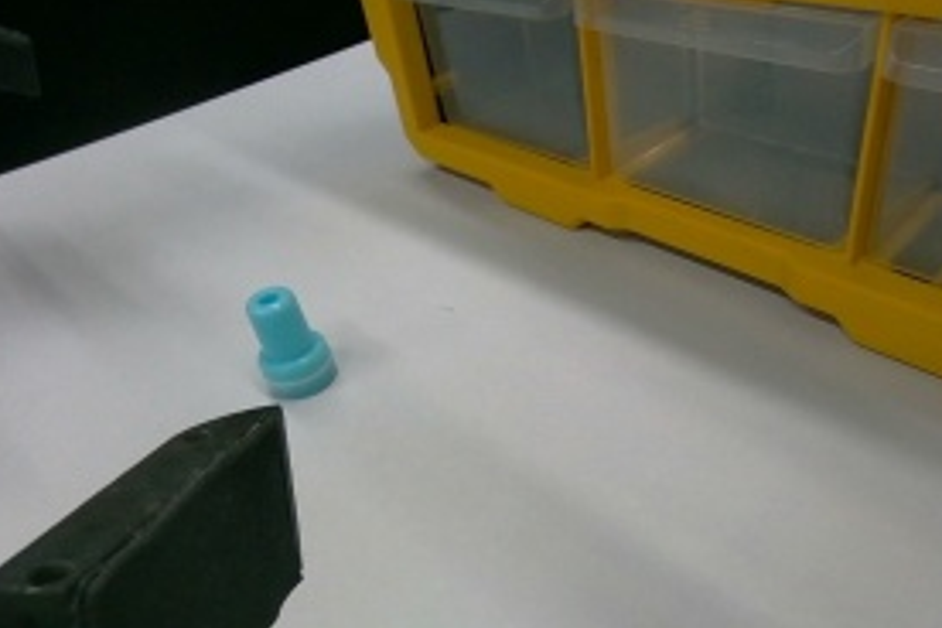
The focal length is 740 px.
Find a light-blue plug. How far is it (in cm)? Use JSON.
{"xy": [298, 360], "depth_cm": 26.7}
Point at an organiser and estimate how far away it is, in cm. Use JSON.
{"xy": [738, 76], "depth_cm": 25.2}
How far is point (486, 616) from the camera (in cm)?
19.6
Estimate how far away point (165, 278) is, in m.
0.35
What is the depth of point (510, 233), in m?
0.35
